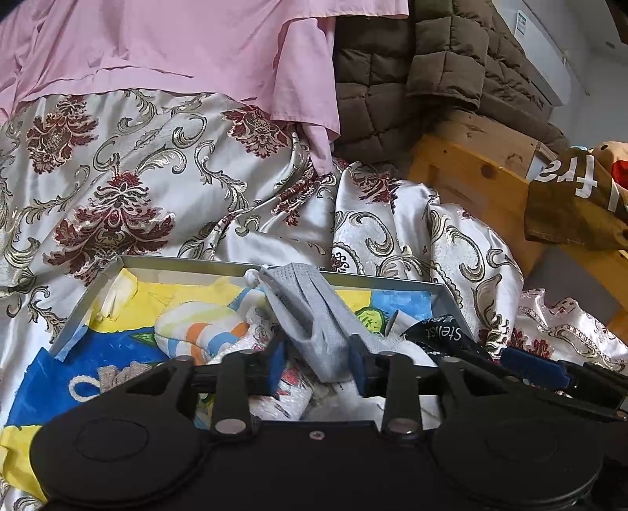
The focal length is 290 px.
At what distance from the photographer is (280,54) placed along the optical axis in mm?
485

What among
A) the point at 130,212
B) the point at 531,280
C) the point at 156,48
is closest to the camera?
the point at 130,212

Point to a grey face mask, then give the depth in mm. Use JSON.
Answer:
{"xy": [310, 315], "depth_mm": 154}

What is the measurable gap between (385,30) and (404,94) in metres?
0.16

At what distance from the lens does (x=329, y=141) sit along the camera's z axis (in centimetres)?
52.4

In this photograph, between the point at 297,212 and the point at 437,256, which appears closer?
the point at 437,256

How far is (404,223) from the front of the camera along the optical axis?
1.278 feet

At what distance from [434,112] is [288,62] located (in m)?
0.30

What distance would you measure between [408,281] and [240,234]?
0.20 m

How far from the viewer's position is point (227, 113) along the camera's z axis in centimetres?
39.5

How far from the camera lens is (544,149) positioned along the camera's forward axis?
325 mm

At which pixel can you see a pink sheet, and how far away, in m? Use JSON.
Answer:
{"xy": [177, 51], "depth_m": 0.517}

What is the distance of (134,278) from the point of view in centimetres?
26.4

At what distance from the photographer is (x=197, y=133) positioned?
0.36 metres

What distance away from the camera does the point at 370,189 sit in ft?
1.46

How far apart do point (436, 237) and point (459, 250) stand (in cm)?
3.4

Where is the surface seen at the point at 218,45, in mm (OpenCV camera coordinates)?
(-258, -590, 567)

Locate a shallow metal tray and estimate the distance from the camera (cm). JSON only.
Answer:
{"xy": [98, 289], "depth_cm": 22.5}

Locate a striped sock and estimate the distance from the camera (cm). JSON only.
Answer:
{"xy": [204, 328], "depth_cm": 18.1}

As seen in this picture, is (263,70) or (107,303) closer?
(107,303)

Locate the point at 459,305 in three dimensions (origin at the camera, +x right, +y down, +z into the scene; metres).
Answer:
(0.153, 0.037, 0.288)

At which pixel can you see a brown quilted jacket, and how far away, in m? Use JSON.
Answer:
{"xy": [412, 79], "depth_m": 0.408}
